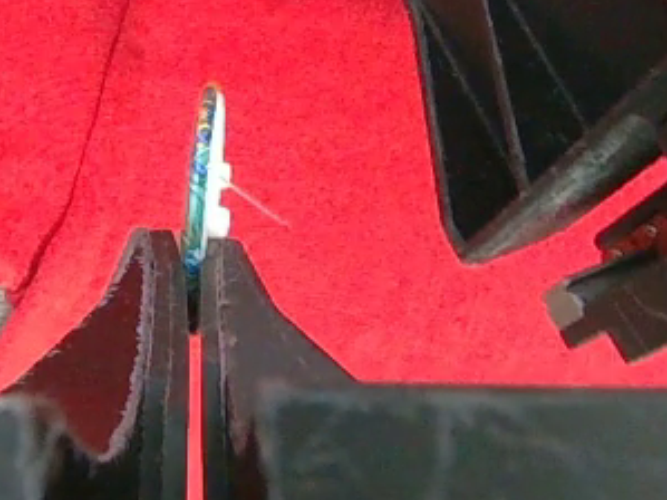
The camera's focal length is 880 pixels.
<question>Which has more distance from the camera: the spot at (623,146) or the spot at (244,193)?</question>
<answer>The spot at (244,193).</answer>
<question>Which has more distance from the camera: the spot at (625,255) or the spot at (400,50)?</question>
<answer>The spot at (400,50).</answer>
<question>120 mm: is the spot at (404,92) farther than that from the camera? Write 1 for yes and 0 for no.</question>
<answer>1</answer>
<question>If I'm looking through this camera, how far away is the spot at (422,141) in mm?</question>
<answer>Approx. 240 mm.</answer>
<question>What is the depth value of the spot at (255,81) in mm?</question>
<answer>Approx. 210 mm.</answer>
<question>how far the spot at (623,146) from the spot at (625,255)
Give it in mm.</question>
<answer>Approx. 32 mm.</answer>
